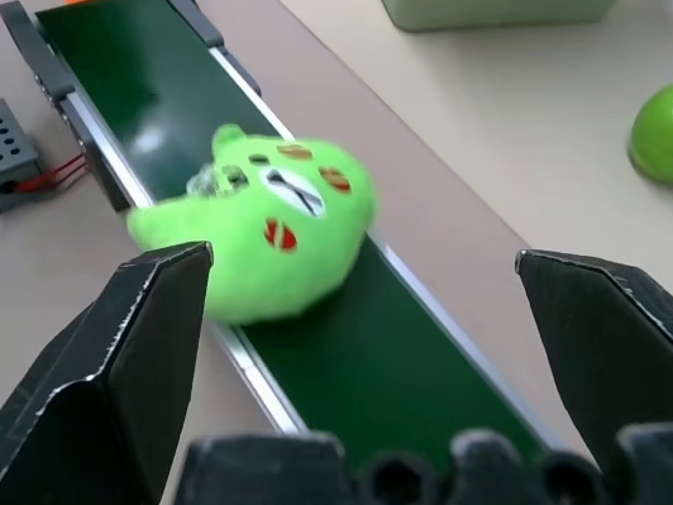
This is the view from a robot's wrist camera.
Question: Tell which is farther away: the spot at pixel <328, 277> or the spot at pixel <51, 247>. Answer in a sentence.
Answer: The farther one is the spot at pixel <51, 247>.

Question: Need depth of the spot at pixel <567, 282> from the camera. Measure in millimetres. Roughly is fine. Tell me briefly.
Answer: Around 86 mm.

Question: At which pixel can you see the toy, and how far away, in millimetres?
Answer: <262, 222>, 196 mm

